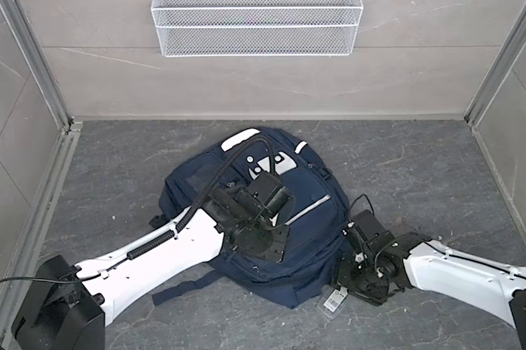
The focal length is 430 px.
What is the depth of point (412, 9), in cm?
101.0
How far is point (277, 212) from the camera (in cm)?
66.4
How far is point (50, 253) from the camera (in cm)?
97.1
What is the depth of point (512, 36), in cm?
105.3
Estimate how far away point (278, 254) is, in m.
0.72
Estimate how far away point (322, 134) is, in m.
1.20
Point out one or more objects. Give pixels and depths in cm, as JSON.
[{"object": "white wire mesh basket", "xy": [187, 24], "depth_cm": 95.6}]
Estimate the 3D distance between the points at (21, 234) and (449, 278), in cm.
96.1
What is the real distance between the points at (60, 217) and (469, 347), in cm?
93.3
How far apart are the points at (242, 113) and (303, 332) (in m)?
0.64
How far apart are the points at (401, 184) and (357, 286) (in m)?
0.39
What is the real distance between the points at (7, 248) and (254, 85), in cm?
73.8
